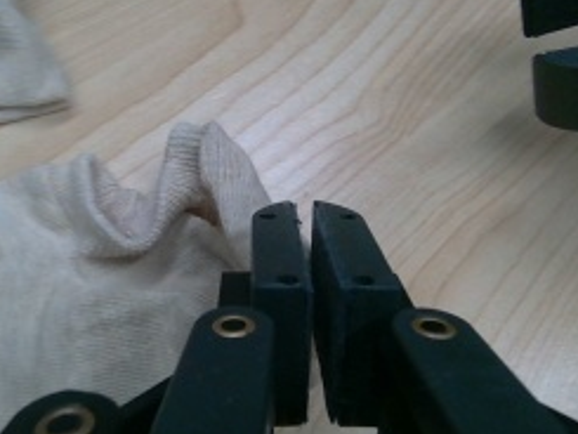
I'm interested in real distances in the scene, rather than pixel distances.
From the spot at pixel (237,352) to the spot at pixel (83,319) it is 2.0 inches.
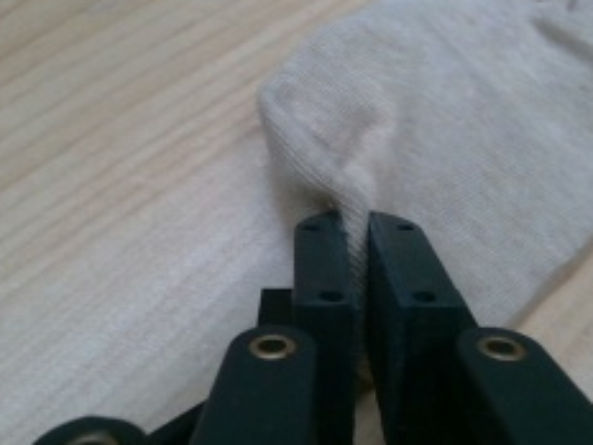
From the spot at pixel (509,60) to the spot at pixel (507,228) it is 2.0 inches.
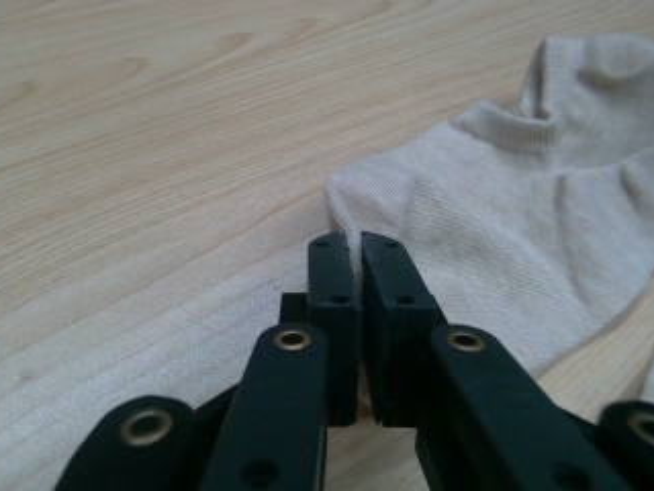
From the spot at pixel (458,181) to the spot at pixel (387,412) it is 3.8 inches.
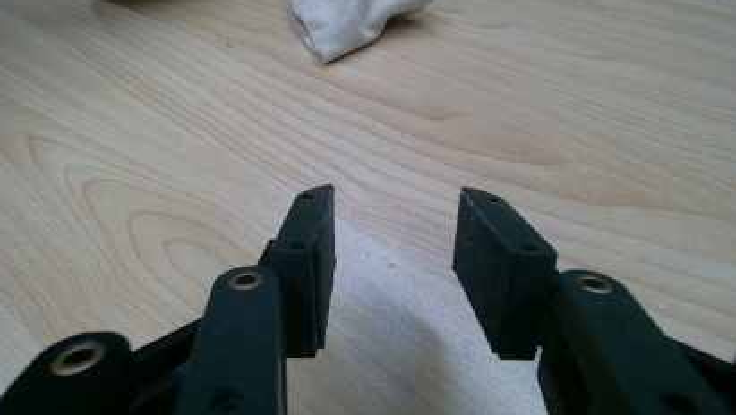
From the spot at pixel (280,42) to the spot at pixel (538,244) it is 7.9 inches.
